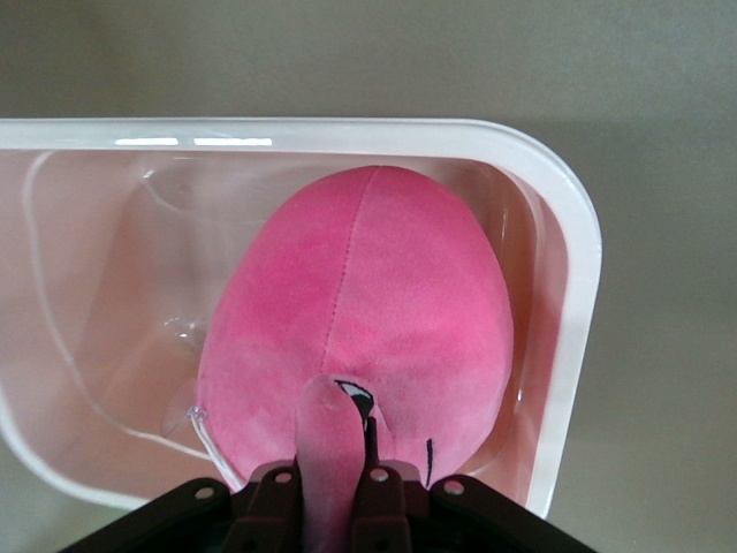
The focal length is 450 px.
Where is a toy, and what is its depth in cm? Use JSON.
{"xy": [364, 304], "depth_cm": 16.5}
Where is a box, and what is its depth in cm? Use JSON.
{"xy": [131, 218], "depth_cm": 34.1}
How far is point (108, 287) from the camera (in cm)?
33.2
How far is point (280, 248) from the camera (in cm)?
18.2
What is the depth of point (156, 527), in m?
0.097
